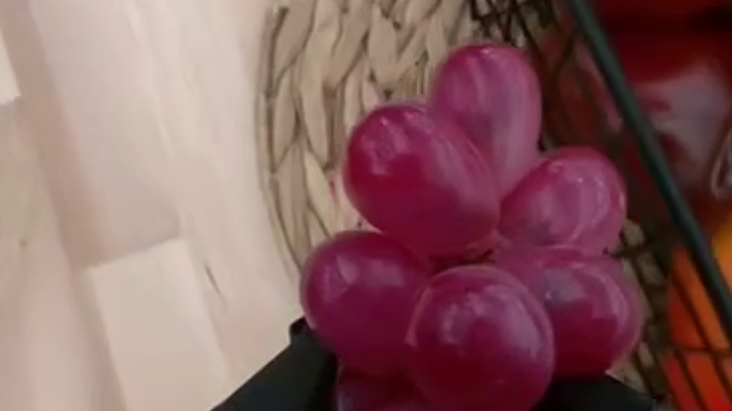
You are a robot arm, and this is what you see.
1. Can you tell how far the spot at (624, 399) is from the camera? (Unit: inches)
Roughly 3.0 in.
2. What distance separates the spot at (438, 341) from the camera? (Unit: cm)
Maybe 7.6 cm.
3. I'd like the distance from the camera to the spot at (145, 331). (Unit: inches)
About 10.1 in from the camera.
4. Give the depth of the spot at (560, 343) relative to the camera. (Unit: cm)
It's about 8.1 cm away.
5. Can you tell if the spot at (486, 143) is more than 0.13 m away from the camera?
no
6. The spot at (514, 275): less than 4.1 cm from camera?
no
